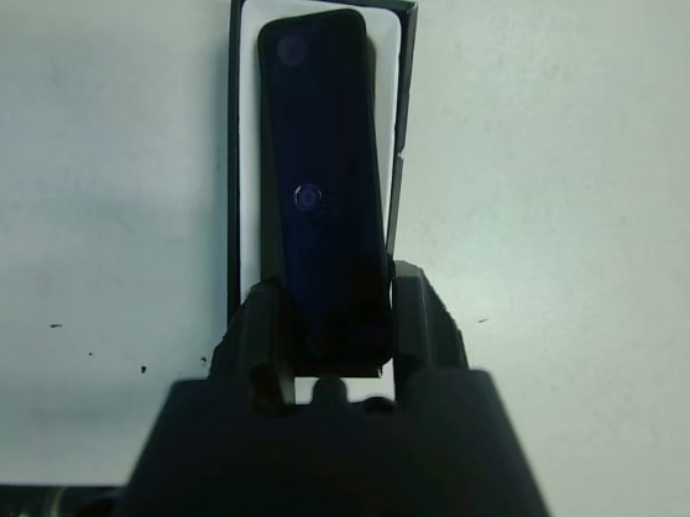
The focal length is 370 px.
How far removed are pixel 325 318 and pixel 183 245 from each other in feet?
0.212

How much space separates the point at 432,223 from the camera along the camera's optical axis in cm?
13.8

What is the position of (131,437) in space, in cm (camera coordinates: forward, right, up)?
(13.8, -8.5, -7.1)

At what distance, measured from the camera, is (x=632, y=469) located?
0.153 meters

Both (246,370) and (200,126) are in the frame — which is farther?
(200,126)

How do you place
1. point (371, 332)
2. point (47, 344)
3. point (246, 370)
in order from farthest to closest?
point (47, 344)
point (371, 332)
point (246, 370)

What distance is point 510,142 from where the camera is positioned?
141mm

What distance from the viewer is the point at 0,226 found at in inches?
4.86

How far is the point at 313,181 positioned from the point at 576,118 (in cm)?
10.5

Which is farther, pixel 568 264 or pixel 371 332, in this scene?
pixel 568 264

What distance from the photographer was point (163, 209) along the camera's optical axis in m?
0.131

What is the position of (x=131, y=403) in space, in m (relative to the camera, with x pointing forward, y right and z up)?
(0.137, -0.083, -0.056)

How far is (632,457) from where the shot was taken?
0.500 ft

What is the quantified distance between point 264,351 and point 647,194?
152 mm

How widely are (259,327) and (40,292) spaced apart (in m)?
0.097

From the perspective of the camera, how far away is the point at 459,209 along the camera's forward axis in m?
0.139

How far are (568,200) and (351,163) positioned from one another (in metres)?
0.089

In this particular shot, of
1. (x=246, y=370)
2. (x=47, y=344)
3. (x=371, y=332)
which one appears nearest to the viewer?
(x=246, y=370)

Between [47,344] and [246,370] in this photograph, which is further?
[47,344]

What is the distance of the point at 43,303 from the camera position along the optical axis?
0.420 feet

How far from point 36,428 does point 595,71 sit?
24.9cm

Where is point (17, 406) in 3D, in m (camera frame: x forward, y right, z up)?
(0.130, -0.124, -0.055)

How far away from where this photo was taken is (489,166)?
0.140 metres
